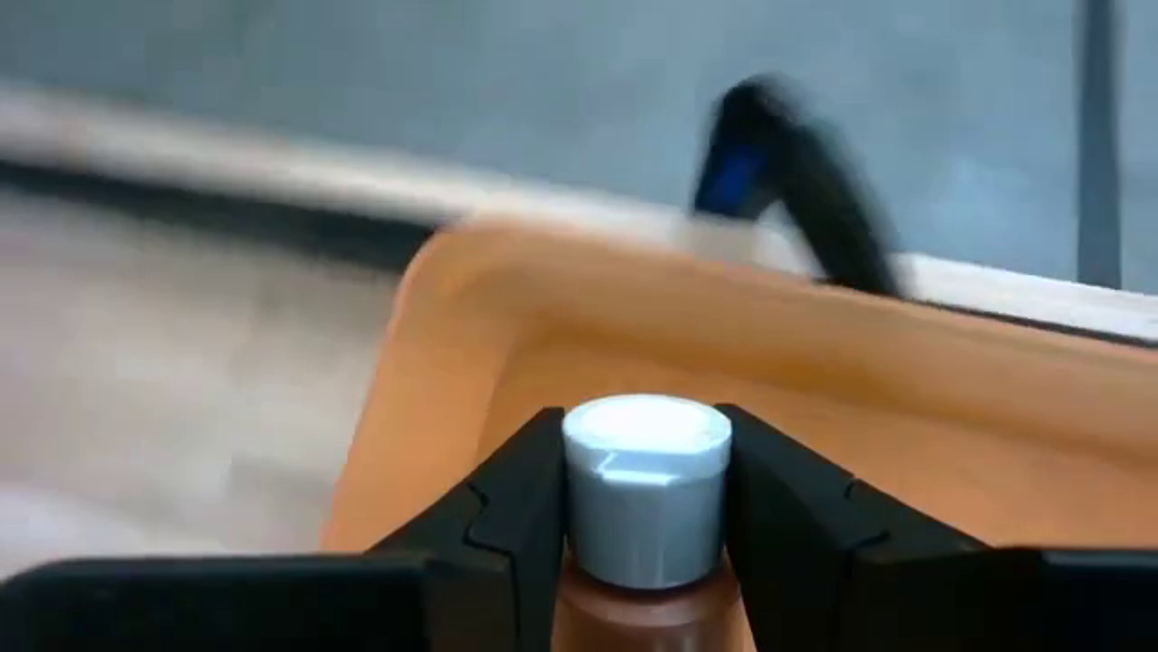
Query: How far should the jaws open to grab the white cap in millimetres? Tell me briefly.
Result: Something like 22 millimetres.
